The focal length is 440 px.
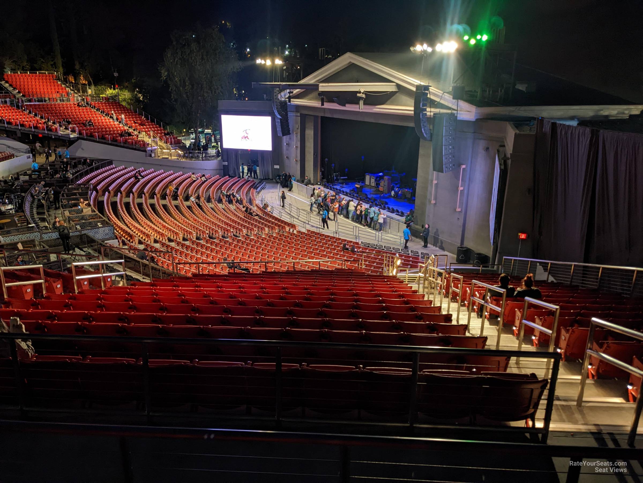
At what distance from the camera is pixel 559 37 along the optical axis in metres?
18.9

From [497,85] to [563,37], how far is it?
5.11m

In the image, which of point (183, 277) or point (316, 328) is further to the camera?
point (183, 277)

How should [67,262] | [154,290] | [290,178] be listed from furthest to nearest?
[290,178], [67,262], [154,290]

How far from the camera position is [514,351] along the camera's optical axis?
8.34 feet

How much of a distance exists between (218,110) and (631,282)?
1172 inches

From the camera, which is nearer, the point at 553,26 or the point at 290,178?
the point at 553,26

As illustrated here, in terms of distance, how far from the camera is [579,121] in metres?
16.1

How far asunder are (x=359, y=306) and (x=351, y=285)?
2.36 metres

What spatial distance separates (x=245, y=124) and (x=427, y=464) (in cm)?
3213

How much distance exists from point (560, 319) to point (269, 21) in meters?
45.4

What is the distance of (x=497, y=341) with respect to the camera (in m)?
5.04

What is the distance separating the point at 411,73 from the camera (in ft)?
72.4

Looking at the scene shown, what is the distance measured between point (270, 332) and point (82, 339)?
211 centimetres

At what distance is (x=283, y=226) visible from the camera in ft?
69.3

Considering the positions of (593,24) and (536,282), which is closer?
(536,282)

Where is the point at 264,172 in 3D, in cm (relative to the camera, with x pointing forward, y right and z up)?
(3550, -466, 559)

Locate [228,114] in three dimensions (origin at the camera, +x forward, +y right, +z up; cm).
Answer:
(3275, -694, 949)

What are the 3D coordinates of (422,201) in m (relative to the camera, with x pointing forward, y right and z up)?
(21.14, 4.86, 1.93)

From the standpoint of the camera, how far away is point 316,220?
2450 centimetres

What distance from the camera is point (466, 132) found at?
17688 mm

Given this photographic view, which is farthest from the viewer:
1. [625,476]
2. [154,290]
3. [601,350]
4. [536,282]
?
[536,282]

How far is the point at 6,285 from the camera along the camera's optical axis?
23.2 ft
